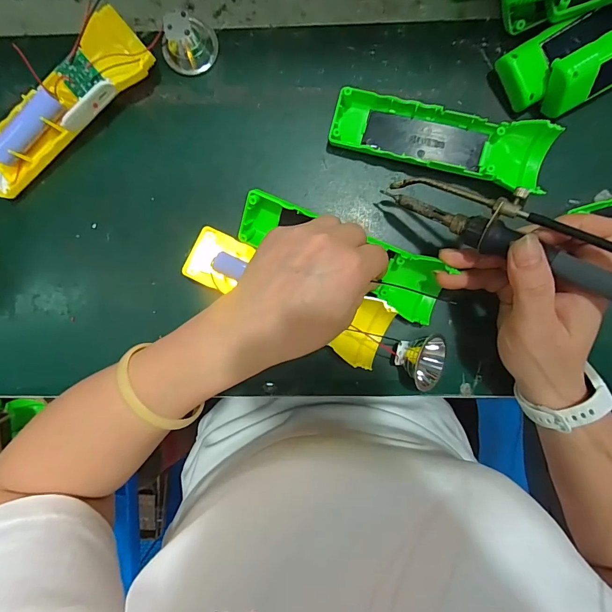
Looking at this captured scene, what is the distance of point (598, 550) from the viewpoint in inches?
10.84

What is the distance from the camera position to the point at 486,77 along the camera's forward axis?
11.55 inches

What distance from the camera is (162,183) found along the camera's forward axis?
0.305m

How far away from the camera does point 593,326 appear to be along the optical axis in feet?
0.727

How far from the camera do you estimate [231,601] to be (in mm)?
155

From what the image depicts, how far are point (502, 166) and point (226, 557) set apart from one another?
0.322 metres

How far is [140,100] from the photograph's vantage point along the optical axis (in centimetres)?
30.2

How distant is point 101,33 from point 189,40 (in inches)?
2.59

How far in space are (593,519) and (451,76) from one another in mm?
352

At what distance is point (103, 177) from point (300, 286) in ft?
0.698

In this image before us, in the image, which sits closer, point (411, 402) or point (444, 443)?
point (444, 443)

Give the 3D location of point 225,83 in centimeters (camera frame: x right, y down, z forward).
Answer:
(-6.6, -18.1, 30.1)

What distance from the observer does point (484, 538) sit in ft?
0.618

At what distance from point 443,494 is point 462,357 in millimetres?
131

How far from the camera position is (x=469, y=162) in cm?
28.6

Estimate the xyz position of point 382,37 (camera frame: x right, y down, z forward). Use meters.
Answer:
(0.061, -0.215, 0.295)

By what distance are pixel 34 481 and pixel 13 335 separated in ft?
0.475

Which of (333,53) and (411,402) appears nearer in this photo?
(333,53)

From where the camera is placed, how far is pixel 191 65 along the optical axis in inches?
11.86

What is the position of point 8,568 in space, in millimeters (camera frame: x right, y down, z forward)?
(-147, 130, 183)

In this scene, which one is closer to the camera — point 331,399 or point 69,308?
point 69,308
